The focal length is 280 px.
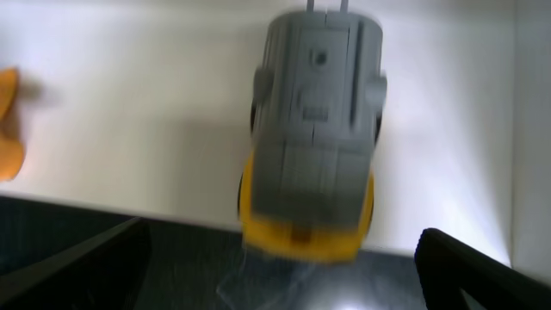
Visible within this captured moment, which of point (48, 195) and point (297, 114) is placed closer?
point (297, 114)

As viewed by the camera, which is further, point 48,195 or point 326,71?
point 48,195

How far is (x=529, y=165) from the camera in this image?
5.53 inches

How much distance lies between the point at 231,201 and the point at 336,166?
0.084 metres

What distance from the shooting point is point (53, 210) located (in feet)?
0.872

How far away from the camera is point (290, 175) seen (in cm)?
9.2

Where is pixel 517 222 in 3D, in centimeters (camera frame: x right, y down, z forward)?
(12.8, 3.4, 14.2)

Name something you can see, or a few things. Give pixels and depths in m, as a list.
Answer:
- truck [315, 129]: 0.091 m

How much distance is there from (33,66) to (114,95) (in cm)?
6.4

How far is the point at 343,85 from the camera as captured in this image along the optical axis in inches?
3.57

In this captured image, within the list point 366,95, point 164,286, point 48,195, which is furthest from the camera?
point 164,286

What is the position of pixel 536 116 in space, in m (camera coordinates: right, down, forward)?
(0.135, -0.020, 0.139)

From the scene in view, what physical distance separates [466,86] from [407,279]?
0.518ft

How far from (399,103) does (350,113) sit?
0.276ft

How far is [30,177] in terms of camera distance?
17.3cm

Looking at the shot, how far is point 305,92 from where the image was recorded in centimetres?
9.2

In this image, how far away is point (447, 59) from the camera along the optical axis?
15.8cm

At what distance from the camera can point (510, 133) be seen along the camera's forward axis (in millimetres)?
149
